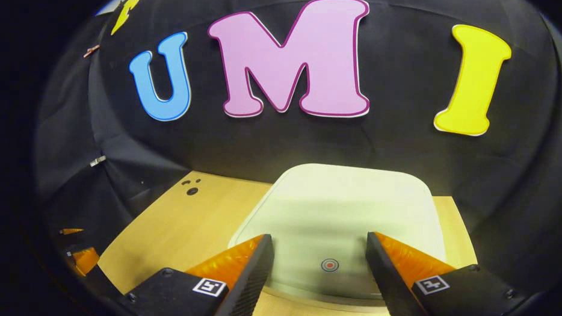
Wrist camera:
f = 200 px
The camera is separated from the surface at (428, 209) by 0.154 metres.
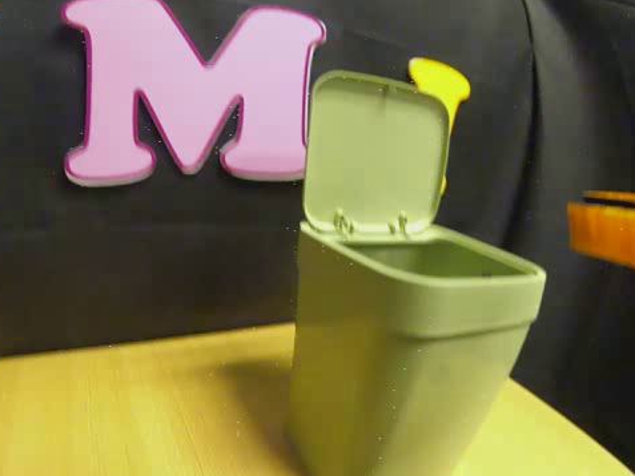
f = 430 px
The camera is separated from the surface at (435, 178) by 0.530 metres.
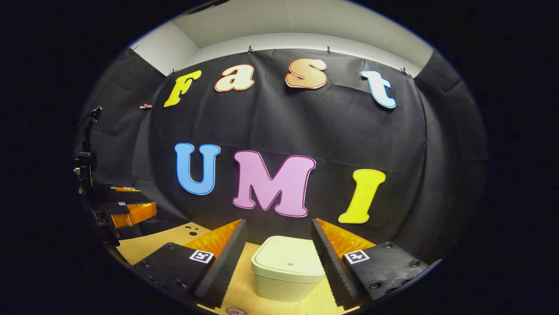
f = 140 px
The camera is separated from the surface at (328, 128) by 0.503 metres.
